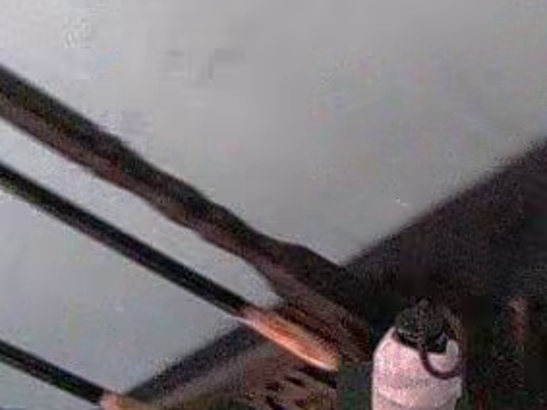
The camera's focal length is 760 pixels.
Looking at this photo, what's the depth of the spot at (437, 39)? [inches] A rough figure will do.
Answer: about 15 in
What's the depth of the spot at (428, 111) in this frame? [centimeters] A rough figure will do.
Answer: about 41 cm
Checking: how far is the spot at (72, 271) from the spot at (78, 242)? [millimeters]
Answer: about 45 mm
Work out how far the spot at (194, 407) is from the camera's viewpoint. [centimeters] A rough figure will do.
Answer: about 36 cm
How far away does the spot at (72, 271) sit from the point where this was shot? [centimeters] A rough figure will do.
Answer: about 63 cm
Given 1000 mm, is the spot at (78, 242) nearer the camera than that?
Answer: yep
